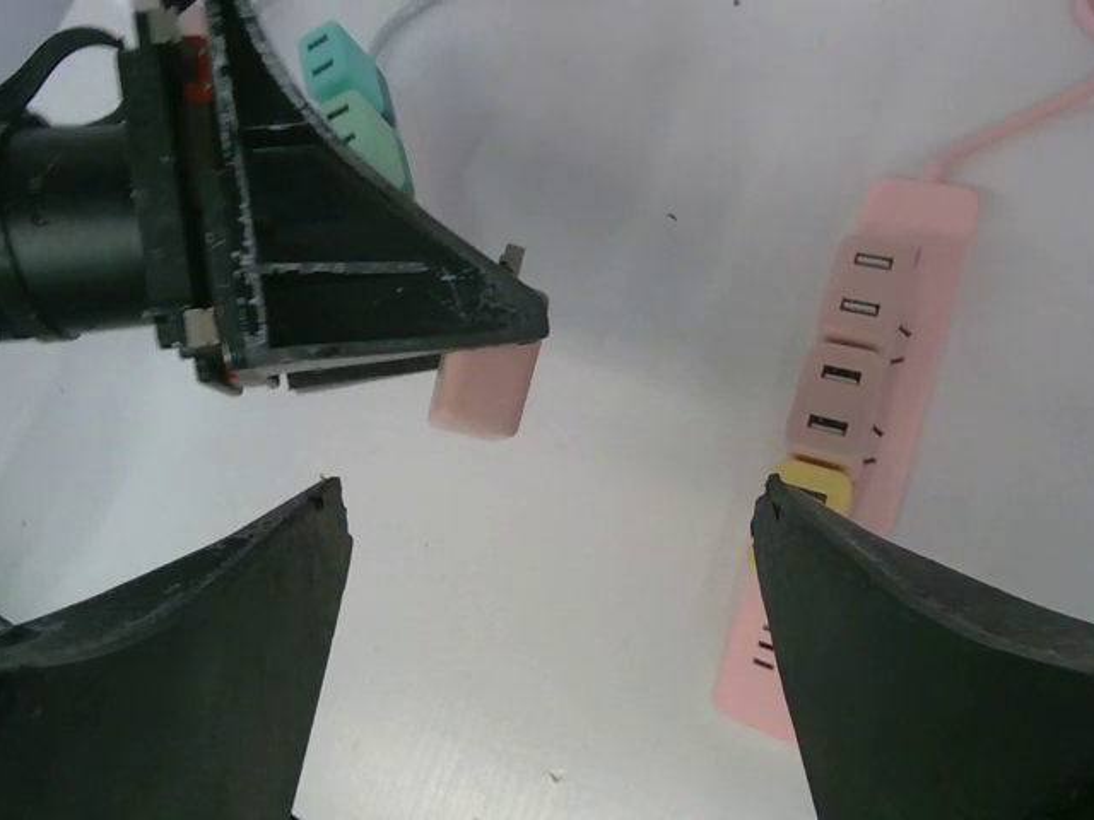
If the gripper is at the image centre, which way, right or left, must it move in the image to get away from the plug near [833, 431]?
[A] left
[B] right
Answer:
[A] left
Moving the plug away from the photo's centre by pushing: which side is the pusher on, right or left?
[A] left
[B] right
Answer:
[A] left
